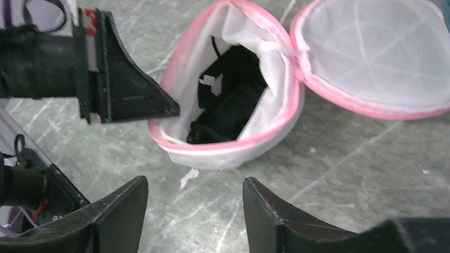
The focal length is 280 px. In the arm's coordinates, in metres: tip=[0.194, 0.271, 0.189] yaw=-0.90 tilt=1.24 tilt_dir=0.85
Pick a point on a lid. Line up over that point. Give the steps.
Lid: pixel (383, 63)
Going straight down, the gripper lands at: (276, 210)
Offset right in the image ≈ 0.122 m
Offset up in the image ≈ 0.134 m
Image right, in the arm's axes = (cos(yaw), sin(yaw)) = (cos(-0.90), sin(-0.90)) = (0.622, -0.783)
Image up, in the arm's axes = (-sin(yaw), cos(yaw)) = (0.783, 0.622)
Move = offset right * image right + offset up * image up = 0.122 * (0.622, -0.783) + 0.134 * (0.783, 0.622) = (0.181, -0.012) m
Target = tip + move = (0.194, 0.271) + (0.181, -0.012) = (0.375, 0.259) m
Length of the move = sqrt(0.181^2 + (-0.012)^2) = 0.181 m
Lined up before moving (within 0.02 m)? 0.181 >= 0.02, so no
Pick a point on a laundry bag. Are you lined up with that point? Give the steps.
Laundry bag: pixel (369, 50)
Going straight down, the gripper lands at: (276, 210)
Offset right in the image ≈ 0.112 m
Offset up in the image ≈ 0.150 m
Image right, in the arm's axes = (cos(yaw), sin(yaw)) = (cos(-0.90), sin(-0.90)) = (0.622, -0.783)
Image up, in the arm's axes = (-sin(yaw), cos(yaw)) = (0.783, 0.622)
Move = offset right * image right + offset up * image up = 0.112 * (0.622, -0.783) + 0.150 * (0.783, 0.622) = (0.187, 0.006) m
Target = tip + move = (0.194, 0.271) + (0.187, 0.006) = (0.381, 0.277) m
Length of the move = sqrt(0.187^2 + 0.006^2) = 0.187 m
Lined up (within 0.02 m)? 0.187 >= 0.02, so no
